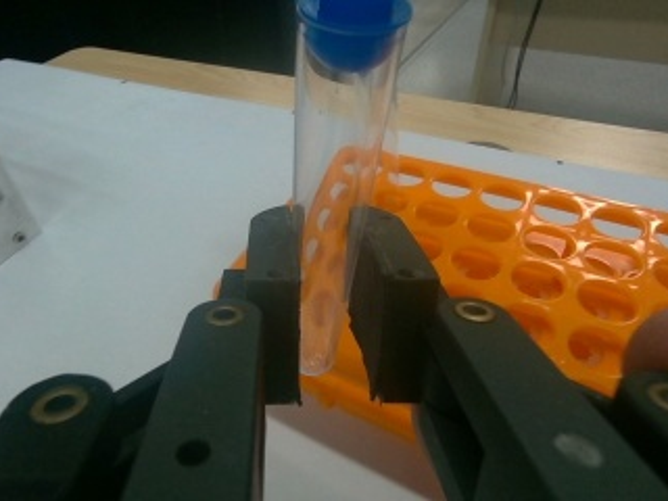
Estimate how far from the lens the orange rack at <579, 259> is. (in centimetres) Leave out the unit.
18.4
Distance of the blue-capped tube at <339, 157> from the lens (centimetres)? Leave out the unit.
6.4
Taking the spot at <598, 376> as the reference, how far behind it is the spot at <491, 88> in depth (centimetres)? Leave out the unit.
135.8
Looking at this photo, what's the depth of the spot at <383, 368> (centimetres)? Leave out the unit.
8.2
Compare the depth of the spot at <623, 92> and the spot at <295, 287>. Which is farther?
spot at <623, 92>
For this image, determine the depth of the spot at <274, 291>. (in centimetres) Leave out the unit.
7.3
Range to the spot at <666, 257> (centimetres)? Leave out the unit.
18.5
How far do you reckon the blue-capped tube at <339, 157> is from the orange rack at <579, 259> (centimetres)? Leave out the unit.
15.3
